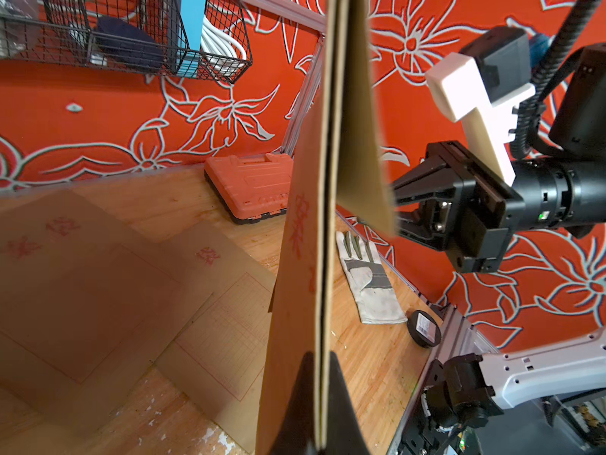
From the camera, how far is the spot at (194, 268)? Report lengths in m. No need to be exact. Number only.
0.50
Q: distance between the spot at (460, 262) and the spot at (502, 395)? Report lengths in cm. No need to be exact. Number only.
32
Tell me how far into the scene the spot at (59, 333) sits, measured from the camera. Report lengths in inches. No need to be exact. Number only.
15
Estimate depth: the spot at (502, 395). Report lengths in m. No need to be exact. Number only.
0.37
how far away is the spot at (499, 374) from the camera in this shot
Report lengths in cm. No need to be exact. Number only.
38
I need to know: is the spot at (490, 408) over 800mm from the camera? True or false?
false
